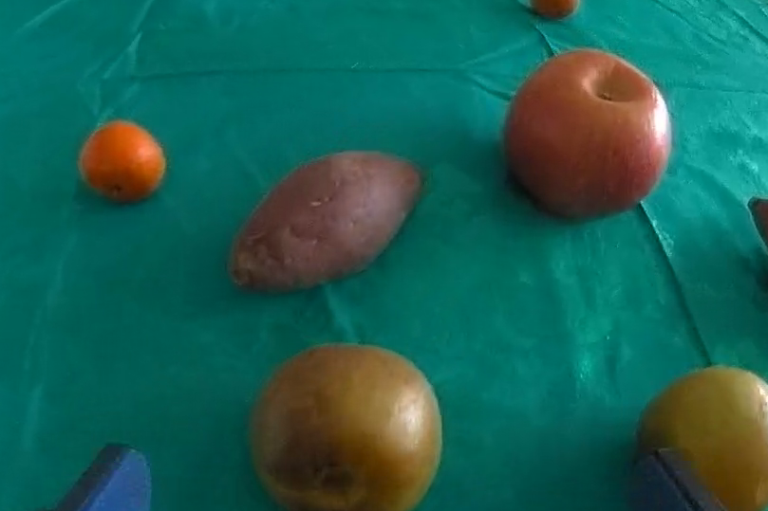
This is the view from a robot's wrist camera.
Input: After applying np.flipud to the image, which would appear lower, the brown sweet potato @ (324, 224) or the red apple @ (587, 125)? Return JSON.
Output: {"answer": "the red apple"}
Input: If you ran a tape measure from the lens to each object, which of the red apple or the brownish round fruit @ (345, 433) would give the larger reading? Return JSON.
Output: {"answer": "the red apple"}
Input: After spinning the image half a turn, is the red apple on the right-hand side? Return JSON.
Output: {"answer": "no"}
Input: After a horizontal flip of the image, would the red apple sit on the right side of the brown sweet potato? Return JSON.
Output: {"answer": "no"}
